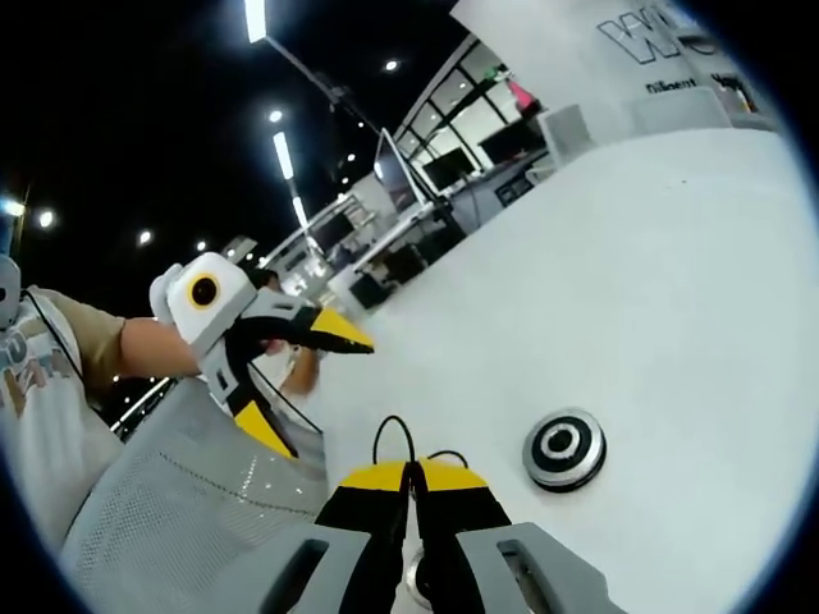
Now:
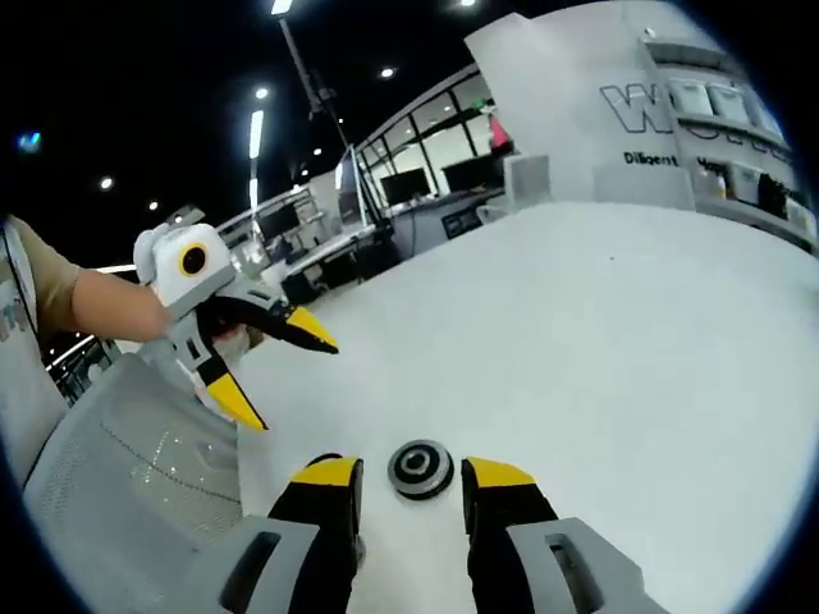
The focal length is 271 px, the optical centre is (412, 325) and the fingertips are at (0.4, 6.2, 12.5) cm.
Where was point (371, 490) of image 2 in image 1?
[499, 488]
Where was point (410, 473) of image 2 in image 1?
[554, 458]
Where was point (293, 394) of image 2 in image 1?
[378, 396]
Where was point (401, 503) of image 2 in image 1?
[540, 499]
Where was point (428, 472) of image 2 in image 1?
[578, 454]
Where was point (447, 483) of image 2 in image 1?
[601, 465]
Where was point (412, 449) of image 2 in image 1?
[553, 425]
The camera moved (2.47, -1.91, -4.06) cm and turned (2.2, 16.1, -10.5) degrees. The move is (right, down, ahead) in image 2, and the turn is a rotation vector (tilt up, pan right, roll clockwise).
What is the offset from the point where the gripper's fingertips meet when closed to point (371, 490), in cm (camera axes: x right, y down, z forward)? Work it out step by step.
Same point in image 1: (499, 488)
Lens distortion: too large to triangulate
Depth ≈ 17.0 cm
Right of the camera ≈ -3.0 cm
Down from the camera ≈ 12.1 cm
Offset = (right, down, depth) - fingertips = (-3.0, 12.1, 17.0) - (0.4, 6.2, 12.5) = (-3.4, 5.9, 4.5) cm
Between the fingers? no
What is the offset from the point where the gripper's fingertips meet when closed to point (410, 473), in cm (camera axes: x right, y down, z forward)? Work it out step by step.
Same point in image 1: (554, 458)
Lens distortion: too large to triangulate
Depth ≈ 15.5 cm
Right of the camera ≈ -0.2 cm
Down from the camera ≈ 9.5 cm
Offset = (right, down, depth) - fingertips = (-0.2, 9.5, 15.5) - (0.4, 6.2, 12.5) = (-0.6, 3.3, 3.0) cm
Between the fingers? no
